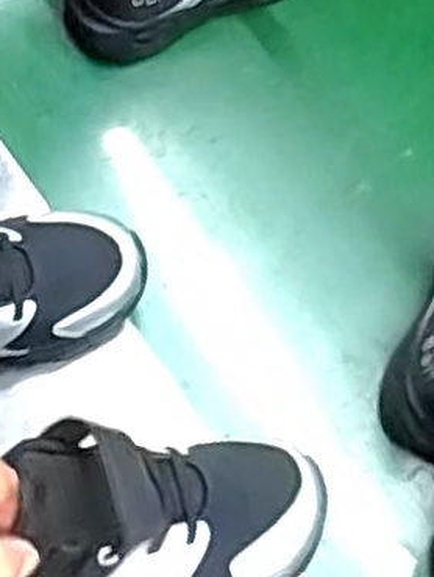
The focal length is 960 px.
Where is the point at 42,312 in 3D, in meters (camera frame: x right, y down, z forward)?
(-0.095, 0.013, 0.527)

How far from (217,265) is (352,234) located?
9.1 cm

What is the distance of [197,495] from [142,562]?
42mm

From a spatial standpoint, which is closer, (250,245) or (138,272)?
(138,272)

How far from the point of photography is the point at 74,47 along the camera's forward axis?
670 millimetres

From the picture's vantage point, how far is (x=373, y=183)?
0.65 metres

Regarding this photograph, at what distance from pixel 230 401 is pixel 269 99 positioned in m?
0.21

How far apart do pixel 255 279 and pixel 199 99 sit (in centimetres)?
13.3

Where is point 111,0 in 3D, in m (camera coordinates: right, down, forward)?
(-0.068, -0.187, 0.605)

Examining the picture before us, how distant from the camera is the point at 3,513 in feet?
1.44

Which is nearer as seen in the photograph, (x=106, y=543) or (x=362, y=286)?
(x=106, y=543)

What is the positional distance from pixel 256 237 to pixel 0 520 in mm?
281

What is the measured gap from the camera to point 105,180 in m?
0.66

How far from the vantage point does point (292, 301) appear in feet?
2.10

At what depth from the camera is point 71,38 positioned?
670 millimetres

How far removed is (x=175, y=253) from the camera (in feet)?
2.13

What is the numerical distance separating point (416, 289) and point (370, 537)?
0.15m

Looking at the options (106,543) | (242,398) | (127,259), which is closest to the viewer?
(106,543)

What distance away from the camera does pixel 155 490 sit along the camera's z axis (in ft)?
1.60

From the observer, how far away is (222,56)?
2.183 feet

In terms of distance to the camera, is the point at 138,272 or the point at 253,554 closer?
the point at 253,554

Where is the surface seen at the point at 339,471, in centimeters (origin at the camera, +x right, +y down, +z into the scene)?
(7.2, 10.7, 60.2)

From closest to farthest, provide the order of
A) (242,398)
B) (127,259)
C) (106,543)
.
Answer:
1. (106,543)
2. (127,259)
3. (242,398)
